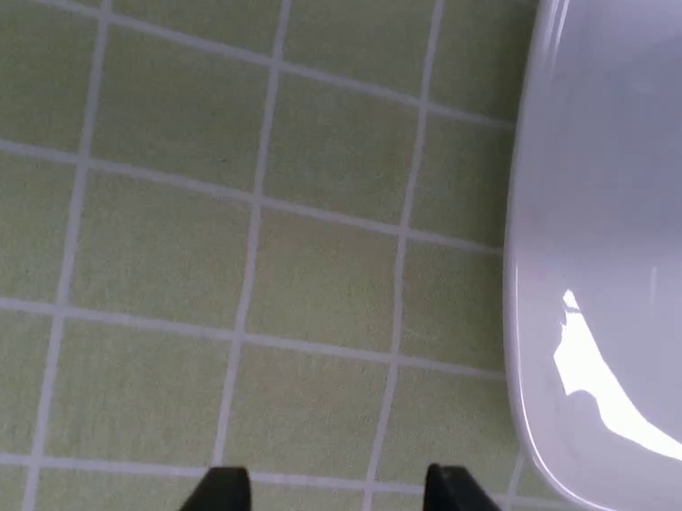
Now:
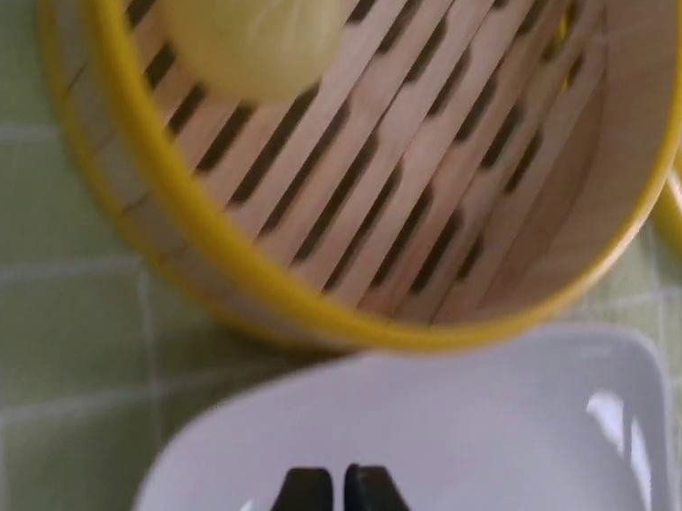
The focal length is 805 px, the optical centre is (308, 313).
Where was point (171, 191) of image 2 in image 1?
out of view
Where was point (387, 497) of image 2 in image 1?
on the gripper
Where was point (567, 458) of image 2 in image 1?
out of view
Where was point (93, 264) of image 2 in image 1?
out of view
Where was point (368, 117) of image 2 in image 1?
out of view
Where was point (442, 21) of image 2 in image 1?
out of view
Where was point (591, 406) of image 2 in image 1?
out of view
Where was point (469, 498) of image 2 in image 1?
out of view
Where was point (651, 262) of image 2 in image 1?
out of view
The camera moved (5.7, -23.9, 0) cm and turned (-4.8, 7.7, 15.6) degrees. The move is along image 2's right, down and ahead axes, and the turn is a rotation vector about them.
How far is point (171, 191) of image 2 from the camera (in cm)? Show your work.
In image 1: out of view, so can't triangulate
Estimated depth ≈ 20.3 cm
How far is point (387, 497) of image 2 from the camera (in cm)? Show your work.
In image 1: it moves with the camera, so can't triangulate
Estimated depth ≈ 10.4 cm
